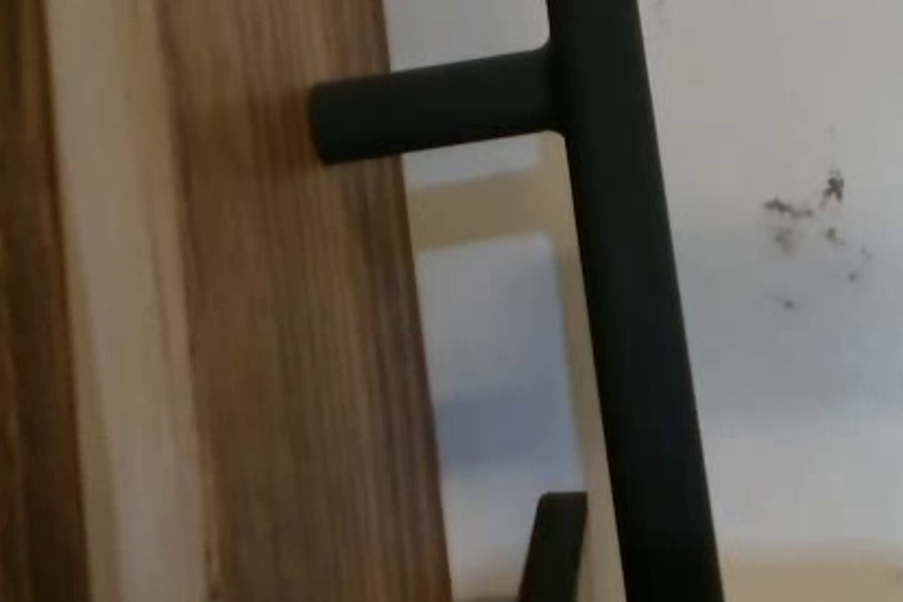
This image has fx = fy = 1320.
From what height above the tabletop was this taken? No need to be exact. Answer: roughly 11in
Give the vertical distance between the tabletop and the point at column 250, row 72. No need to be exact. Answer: roughly 4in
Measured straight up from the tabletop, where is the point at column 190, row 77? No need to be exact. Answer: roughly 4in
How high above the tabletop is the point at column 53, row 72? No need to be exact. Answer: roughly 5in
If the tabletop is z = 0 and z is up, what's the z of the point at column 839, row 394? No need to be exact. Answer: roughly 0in
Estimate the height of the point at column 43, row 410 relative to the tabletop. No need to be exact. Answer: roughly 5in
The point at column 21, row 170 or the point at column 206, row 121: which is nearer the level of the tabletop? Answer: the point at column 206, row 121
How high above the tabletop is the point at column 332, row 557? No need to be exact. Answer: roughly 3in
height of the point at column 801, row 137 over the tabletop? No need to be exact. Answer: roughly 0in
